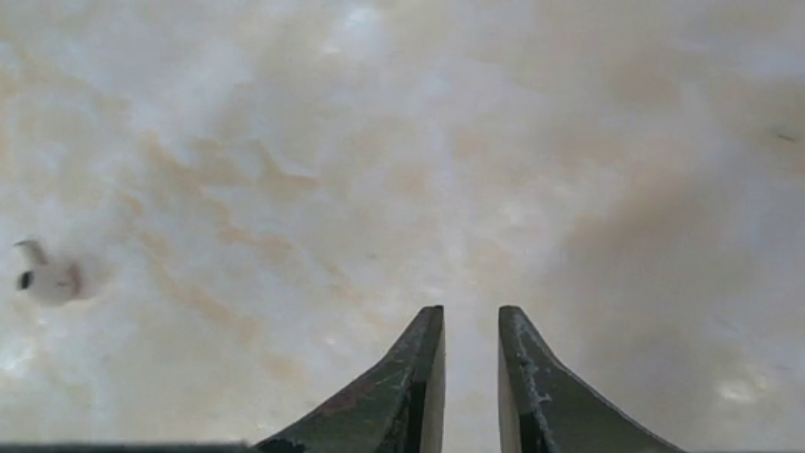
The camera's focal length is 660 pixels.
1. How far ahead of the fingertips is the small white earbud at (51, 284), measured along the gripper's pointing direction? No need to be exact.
6 cm
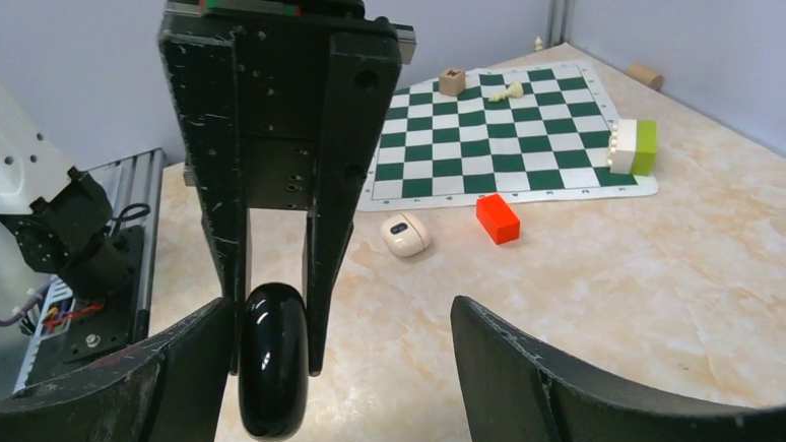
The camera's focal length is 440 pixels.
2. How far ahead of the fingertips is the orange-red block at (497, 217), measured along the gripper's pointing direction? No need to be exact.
23 cm
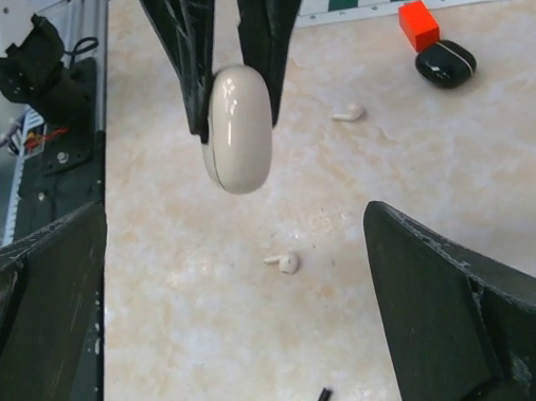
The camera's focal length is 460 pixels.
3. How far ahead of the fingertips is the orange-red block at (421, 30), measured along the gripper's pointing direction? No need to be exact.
31 cm
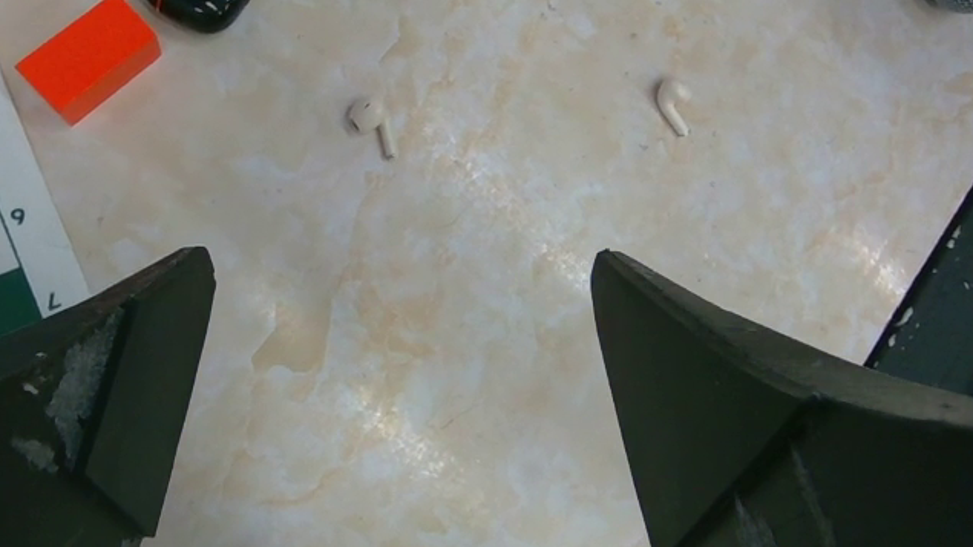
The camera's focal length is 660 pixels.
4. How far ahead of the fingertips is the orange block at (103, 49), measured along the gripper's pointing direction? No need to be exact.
13 cm
